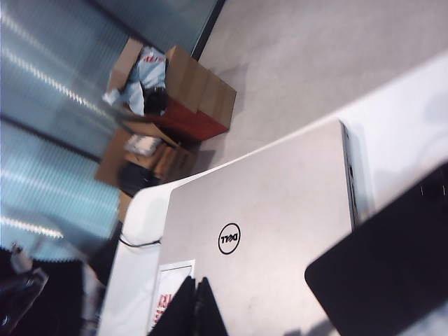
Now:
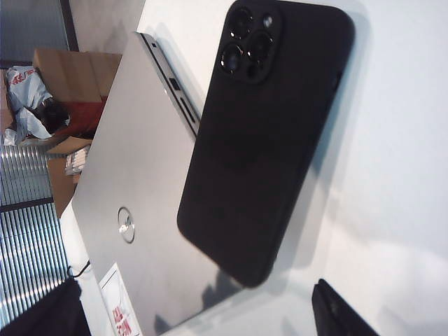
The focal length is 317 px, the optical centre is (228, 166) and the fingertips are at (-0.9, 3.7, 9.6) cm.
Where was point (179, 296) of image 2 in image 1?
[256, 321]
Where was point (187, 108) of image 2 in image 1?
[353, 194]
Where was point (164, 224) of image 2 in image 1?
[277, 260]
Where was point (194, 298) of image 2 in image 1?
[274, 331]
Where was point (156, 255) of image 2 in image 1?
[250, 278]
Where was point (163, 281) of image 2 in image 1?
[245, 300]
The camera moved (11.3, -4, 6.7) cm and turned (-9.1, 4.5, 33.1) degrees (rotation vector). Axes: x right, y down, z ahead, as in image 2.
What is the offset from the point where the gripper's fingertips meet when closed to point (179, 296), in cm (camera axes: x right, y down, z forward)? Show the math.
Same point in image 1: (256, 321)
Lens distortion: small
With the camera's turn undone = (256, 321) rotated by (9.1, -4.5, -33.1) degrees = (293, 233)
Parallax in x = 293 - 179 = 114 px
Pixels from centre = 293 - 228 = 65 px
Depth = (focal length * move right - pixels from centre * move ahead) / parallax = (317 * 11.3 - 65 * 6.7) / 114 = (3582.1 - 435.5) / 114 = 3146.6 / 114 = 27.6 cm
Right of the camera = (x - centre x) * depth / focal length = (179 - 228) * 27.6 / 317 = -4.3 cm
Down from the camera = (y - centre y) * depth / focal length = (296 - 166) * 27.6 / 317 = 11.3 cm
Offset = (right, down, depth) - fingertips = (-4.3, 11.3, 27.6) - (-0.9, 3.7, 9.6) = (-3.4, 7.6, 18.0) cm
Between the fingers? no
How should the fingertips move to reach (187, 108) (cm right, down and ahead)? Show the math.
Same point in image 1: (353, 194)
Lens distortion: small
With the camera's turn undone = (353, 194) rotated by (9.1, -4.5, -33.1) degrees = (309, 81)
Parallax in x = 309 - 187 = 122 px
Pixels from centre = 309 - 228 = 81 px
Depth = (focal length * move right - pixels from centre * move ahead) / parallax = (317 * 11.3 - 81 * 6.7) / 122 = (3582.1 - 542.7) / 122 = 3039.4 / 122 = 24.9 cm
Right of the camera = (x - centre x) * depth / focal length = (187 - 228) * 24.9 / 317 = -3.2 cm
Down from the camera = (y - centre y) * depth / focal length = (108 - 166) * 24.9 / 317 = -4.6 cm
Offset = (right, down, depth) - fingertips = (-3.2, -4.6, 24.9) - (-0.9, 3.7, 9.6) = (-2.3, -8.3, 15.3) cm
Between the fingers? no
